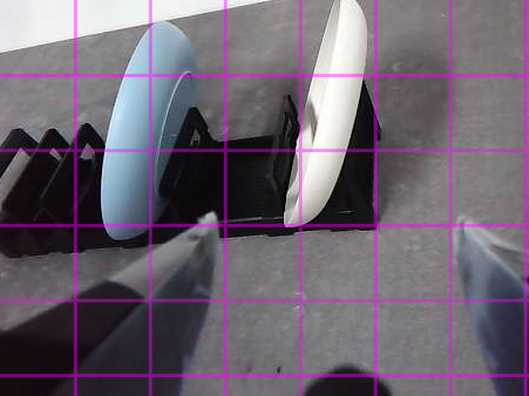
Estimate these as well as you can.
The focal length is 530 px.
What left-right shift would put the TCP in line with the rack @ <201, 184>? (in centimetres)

13.9 cm left

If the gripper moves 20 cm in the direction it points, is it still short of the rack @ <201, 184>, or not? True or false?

True

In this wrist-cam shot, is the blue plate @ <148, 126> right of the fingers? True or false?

False

